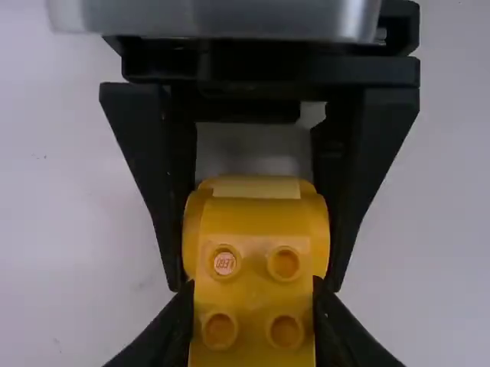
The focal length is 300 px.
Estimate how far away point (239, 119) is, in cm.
14.0
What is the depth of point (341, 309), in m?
0.071
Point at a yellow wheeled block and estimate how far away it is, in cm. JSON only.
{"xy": [256, 244], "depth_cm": 8.6}
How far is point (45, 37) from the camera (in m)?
0.179
